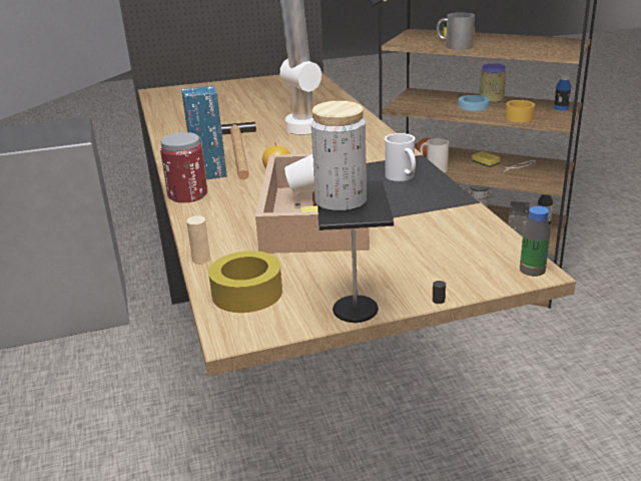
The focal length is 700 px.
straight-line distance the bottle at (535, 243) to the jar at (183, 167): 72 cm
the jar at (183, 167)/the cylinder at (198, 239) farther from lens: the jar
the bottle at (535, 243) camera distance: 113 cm
camera-to-point (275, 267) distance: 113 cm
point (619, 425) z-depth: 197 cm
point (378, 184) / the cylinder at (198, 239) distance: 35 cm
which farther point (298, 142) or point (378, 184): point (298, 142)
camera-nearest of point (416, 376) and point (259, 270): point (259, 270)
